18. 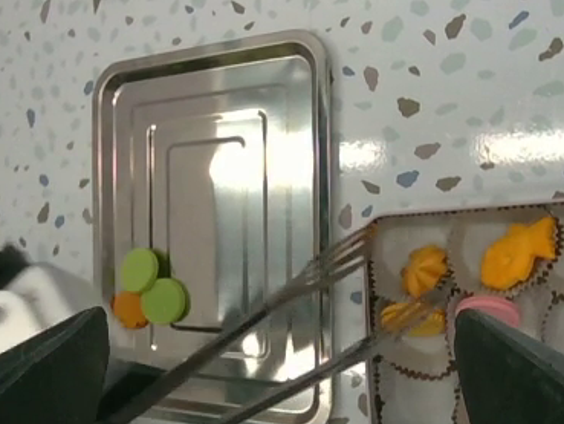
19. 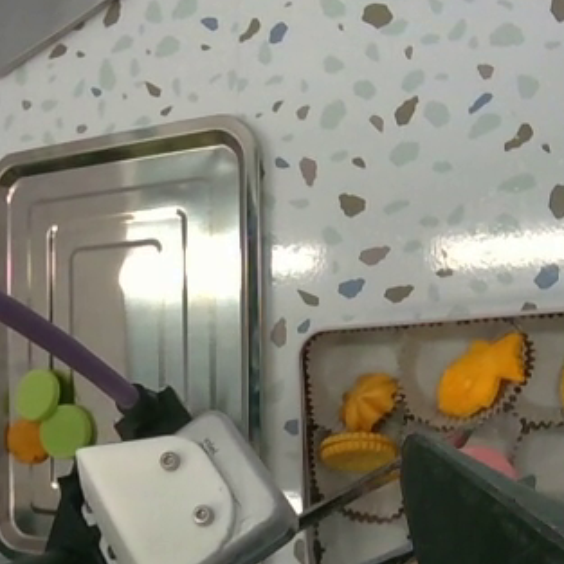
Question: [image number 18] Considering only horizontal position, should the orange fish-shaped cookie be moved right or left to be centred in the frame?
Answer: left

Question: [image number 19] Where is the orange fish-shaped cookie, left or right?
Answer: right

